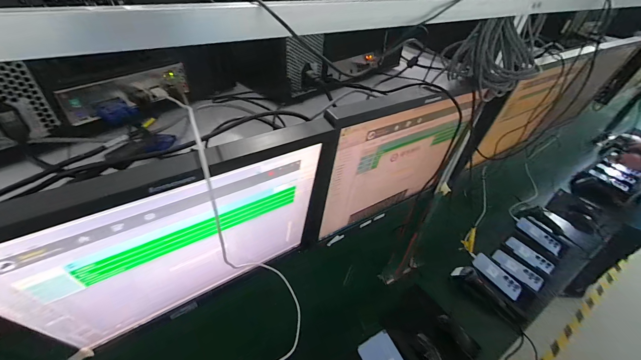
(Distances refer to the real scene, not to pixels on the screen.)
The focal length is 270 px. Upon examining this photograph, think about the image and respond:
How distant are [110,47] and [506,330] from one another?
108.2 centimetres

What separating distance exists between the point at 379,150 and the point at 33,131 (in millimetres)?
438

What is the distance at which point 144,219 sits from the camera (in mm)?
267

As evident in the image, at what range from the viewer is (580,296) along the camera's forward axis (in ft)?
4.486

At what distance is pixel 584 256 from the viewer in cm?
94.7

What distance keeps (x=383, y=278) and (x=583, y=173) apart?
110.4cm

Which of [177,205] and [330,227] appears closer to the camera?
[177,205]

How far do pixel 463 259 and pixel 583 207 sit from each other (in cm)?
66.6

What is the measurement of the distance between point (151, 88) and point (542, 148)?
1.293 meters

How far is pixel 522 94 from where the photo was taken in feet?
2.035

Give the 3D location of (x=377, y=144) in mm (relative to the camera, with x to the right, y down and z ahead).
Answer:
(88, -54, 422)

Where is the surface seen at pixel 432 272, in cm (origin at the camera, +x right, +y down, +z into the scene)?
(38.2, 31.4, 93.0)

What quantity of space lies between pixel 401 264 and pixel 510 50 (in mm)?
673

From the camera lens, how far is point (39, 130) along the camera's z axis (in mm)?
314

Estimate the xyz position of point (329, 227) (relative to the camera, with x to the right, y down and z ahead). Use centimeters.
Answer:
(1.7, 9.1, 52.2)

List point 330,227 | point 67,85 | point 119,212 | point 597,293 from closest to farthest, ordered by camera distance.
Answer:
1. point 119,212
2. point 67,85
3. point 330,227
4. point 597,293

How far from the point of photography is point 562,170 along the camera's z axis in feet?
3.904

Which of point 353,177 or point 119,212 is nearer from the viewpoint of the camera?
point 119,212

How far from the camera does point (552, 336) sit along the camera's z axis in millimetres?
1238

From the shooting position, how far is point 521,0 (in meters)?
0.436

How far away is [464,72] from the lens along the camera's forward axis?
46.9 cm

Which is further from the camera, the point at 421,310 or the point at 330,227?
the point at 421,310

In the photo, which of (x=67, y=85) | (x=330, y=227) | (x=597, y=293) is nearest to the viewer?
(x=67, y=85)
